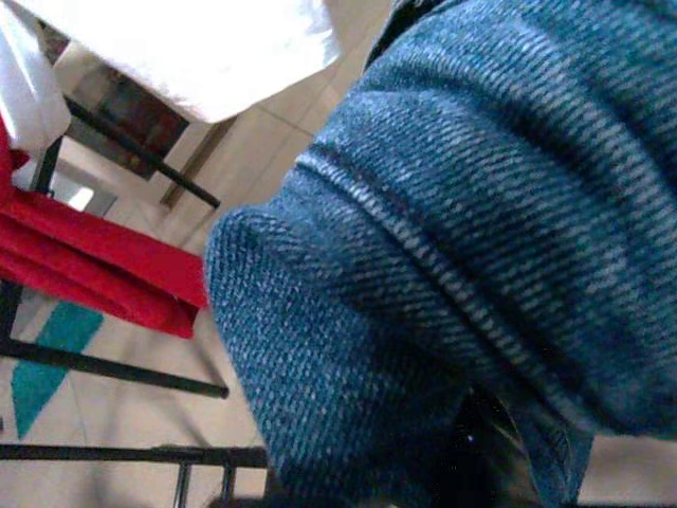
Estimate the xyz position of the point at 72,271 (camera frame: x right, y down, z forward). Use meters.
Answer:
(-0.236, 0.016, 0.371)

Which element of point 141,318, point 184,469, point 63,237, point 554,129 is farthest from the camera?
point 184,469

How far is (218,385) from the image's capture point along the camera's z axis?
91.2cm

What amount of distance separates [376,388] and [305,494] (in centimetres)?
1.7

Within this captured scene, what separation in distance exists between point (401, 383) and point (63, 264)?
396 mm

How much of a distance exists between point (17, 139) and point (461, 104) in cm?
30.9

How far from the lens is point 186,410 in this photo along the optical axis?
0.985 m

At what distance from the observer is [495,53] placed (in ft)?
0.178

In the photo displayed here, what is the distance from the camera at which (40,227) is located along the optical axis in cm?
30.5

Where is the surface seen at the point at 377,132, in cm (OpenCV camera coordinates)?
(0.5, -1.7, 5.8)

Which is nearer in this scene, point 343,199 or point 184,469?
point 343,199

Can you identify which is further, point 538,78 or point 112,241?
point 112,241

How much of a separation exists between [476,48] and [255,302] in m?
0.045

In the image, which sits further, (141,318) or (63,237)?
(141,318)

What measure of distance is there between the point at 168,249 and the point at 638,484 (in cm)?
64.6

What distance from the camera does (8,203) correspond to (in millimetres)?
276

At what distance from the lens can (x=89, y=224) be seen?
0.335 m

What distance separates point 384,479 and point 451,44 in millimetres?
59

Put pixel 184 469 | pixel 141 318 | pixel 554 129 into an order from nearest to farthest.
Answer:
1. pixel 554 129
2. pixel 141 318
3. pixel 184 469

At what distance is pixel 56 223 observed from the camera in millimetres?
313

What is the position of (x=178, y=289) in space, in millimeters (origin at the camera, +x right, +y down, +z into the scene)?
(-151, 33, 394)

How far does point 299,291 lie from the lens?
56mm

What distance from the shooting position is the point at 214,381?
3.167 feet
